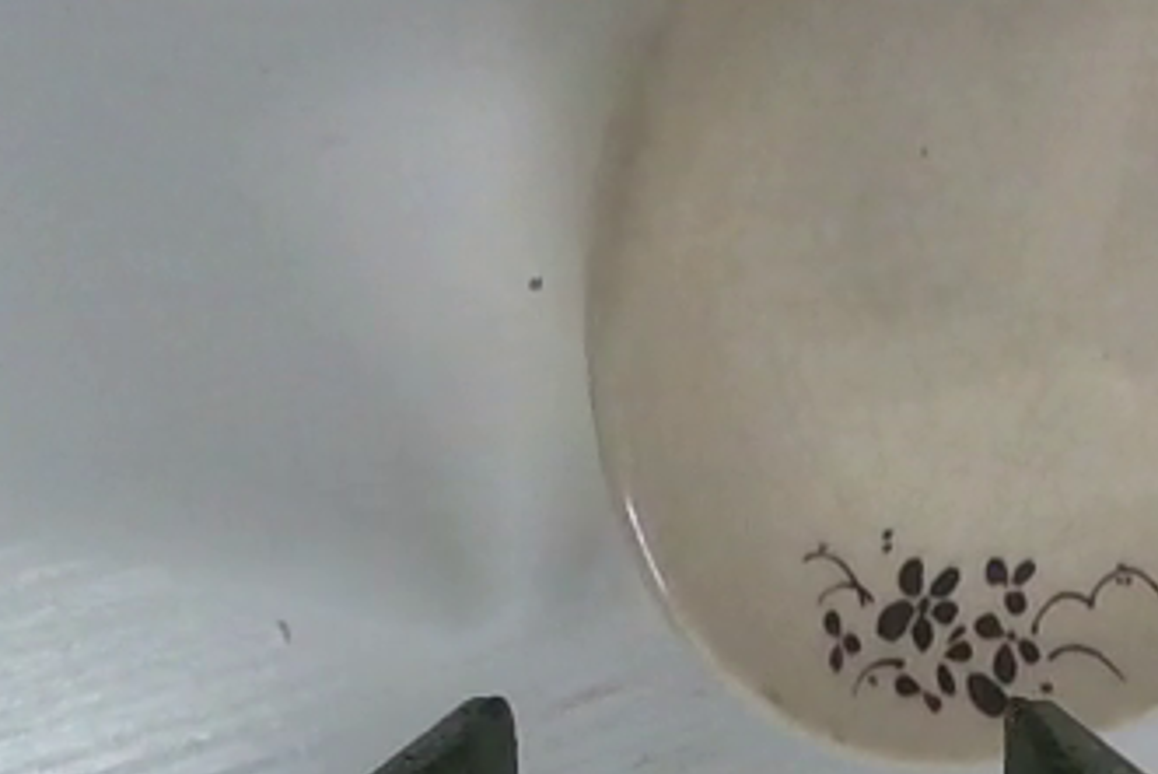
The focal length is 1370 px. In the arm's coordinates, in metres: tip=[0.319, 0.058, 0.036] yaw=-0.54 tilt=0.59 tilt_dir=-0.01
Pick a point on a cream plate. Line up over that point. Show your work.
Cream plate: at (1089, 215)
Spot straight below the gripper: (712, 686)
Error right in the picture ≈ 0.060 m
Error up in the picture ≈ 0.042 m
Picture right, in the arm's axes = (cos(yaw), sin(yaw)) = (cos(-0.54), sin(-0.54)) = (0.858, -0.514)
Picture up, in the arm's axes = (-sin(yaw), cos(yaw)) = (0.514, 0.858)
Move = error right · picture right + error up · picture up = 0.060 · (0.858, -0.514) + 0.042 · (0.514, 0.858) = (0.073, 0.005) m
Goal = tip + move = (0.319, 0.058) + (0.073, 0.005) = (0.392, 0.063) m
Distance to move = √(0.073² + 0.005²) = 0.073 m
Lined up before the move (within 0.02 m)? 0.073 ≥ 0.02, so no
